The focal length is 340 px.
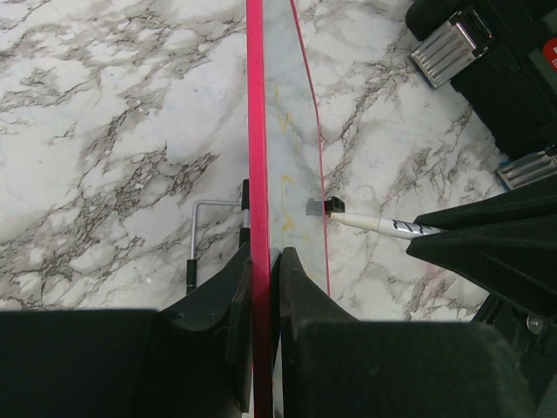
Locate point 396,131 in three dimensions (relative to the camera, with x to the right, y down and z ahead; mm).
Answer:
(162, -115, 477)

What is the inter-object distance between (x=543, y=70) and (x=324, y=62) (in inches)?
10.58

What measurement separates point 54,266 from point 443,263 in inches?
13.01

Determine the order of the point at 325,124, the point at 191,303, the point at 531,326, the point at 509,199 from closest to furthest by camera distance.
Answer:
the point at 191,303, the point at 509,199, the point at 325,124, the point at 531,326

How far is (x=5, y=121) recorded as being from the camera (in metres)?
0.33

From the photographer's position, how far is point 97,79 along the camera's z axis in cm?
36.2

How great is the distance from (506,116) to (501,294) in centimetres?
41.0

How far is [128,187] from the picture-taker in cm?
35.1

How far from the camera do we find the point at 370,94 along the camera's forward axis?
1.558 ft

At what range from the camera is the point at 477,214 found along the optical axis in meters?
0.18

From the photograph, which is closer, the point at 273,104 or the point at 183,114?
the point at 273,104

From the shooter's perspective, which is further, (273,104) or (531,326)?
(531,326)

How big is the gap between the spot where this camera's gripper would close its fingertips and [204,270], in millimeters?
227

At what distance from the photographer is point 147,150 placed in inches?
14.33

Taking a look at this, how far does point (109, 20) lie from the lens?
1.243 ft

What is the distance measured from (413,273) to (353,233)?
99mm

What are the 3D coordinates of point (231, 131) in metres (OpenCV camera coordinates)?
(-0.057, -0.095, 0.399)

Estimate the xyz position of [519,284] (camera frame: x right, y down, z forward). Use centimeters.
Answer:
(12.7, 3.8, 18.0)

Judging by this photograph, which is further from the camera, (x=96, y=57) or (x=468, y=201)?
(x=468, y=201)

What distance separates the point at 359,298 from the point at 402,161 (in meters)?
0.20

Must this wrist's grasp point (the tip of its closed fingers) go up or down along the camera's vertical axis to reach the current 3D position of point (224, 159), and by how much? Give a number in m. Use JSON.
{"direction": "up", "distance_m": 0.080}

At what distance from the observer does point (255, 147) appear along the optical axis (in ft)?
0.41

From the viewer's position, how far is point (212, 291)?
0.305 feet

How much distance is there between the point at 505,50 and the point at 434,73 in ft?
0.31

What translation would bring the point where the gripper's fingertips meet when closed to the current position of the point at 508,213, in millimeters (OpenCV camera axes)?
(123, -18, 23)

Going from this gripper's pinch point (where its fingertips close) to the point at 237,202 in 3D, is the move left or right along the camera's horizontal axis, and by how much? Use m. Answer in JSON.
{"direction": "left", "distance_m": 0.042}

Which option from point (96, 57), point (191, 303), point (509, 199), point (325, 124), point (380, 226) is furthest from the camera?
point (325, 124)
